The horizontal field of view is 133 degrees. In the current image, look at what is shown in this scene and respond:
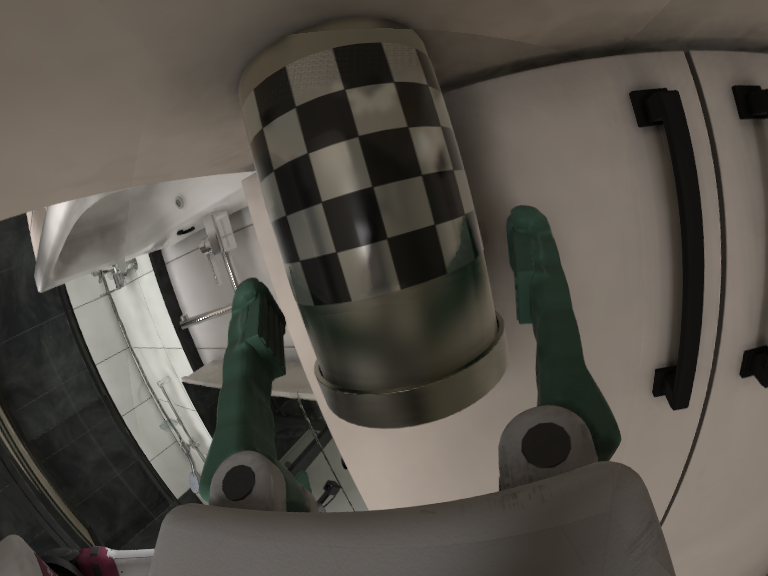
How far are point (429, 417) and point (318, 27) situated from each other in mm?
133

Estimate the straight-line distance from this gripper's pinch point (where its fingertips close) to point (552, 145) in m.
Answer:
0.114

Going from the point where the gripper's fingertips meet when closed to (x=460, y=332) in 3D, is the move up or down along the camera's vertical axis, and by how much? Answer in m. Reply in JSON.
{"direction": "down", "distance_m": 0.022}

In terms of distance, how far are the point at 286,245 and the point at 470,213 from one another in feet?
0.213

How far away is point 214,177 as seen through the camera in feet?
1.584

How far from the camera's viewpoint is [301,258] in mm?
105

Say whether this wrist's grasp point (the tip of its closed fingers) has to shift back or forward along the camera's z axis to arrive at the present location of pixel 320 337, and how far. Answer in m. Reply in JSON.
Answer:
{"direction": "back", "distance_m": 0.020}

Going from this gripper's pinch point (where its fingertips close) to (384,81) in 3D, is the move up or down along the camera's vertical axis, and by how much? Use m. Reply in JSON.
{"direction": "up", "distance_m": 0.055}

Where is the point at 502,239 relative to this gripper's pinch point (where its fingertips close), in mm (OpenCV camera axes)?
(67, -20, 44)

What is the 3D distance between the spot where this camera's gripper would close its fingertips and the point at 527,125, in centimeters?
11.3

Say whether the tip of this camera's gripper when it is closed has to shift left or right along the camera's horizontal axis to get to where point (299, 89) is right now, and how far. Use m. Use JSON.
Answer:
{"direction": "left", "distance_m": 0.026}

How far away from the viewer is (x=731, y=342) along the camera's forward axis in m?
0.128

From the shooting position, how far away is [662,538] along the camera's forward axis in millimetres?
23

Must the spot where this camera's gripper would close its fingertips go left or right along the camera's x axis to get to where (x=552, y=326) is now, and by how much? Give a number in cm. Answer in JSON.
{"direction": "right", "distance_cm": 4.0}

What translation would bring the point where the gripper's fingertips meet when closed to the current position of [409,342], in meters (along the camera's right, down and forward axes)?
(0.007, 0.025, -0.033)

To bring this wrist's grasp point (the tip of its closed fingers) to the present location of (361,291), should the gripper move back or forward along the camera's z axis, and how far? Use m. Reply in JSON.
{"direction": "back", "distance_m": 0.036}

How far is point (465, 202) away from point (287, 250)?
0.063 metres

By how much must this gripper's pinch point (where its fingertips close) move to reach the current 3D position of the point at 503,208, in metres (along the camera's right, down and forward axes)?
(0.066, -0.037, 0.038)

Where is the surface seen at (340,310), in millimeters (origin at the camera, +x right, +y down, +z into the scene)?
(-14, 7, 104)

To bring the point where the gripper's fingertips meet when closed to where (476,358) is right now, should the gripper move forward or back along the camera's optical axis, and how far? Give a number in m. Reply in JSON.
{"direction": "back", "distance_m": 0.026}
